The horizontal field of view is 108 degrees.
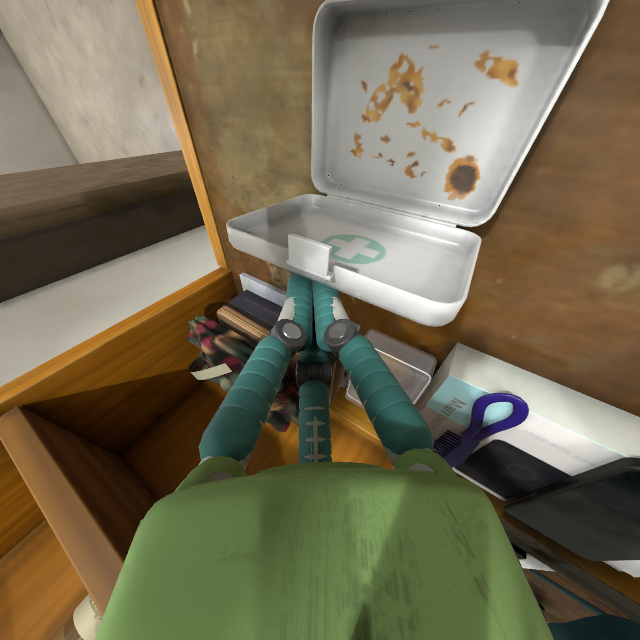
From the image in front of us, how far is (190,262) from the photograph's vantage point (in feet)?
2.73

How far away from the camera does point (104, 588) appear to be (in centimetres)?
14.4

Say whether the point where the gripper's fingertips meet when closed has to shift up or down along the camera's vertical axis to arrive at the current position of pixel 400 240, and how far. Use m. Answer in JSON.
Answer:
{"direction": "up", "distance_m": 0.043}

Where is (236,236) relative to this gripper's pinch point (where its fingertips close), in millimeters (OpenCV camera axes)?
(-43, -34, 1)

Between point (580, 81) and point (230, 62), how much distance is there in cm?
23.9

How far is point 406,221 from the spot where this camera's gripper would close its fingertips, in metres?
0.10

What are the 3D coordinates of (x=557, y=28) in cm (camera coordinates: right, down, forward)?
(10.9, -13.4, 10.5)

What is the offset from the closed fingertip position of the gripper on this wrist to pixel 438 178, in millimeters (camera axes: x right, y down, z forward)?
(87, -86, 32)

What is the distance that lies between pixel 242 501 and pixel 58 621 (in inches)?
16.84

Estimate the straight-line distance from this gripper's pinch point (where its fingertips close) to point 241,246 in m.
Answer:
0.05

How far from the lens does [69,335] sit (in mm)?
574

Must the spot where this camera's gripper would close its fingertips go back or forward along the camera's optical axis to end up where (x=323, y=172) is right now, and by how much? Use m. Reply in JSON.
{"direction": "forward", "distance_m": 0.068}

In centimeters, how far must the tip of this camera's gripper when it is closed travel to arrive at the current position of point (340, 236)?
5.8

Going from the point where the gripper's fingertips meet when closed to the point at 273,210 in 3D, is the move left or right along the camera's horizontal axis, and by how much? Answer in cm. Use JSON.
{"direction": "left", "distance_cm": 2.9}

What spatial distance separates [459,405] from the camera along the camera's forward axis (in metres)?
0.22

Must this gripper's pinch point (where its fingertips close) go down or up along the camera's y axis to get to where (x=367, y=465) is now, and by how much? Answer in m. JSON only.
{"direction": "down", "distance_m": 0.048}

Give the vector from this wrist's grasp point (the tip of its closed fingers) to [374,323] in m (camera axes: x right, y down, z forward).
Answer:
(0.070, 0.017, 0.147)

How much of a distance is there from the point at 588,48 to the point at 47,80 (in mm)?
3074

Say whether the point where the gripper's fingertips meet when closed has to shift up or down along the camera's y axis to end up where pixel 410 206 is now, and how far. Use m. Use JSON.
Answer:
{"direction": "up", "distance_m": 0.071}

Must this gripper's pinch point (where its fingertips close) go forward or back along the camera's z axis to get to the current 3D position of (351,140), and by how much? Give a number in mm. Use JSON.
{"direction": "forward", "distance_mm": 47}
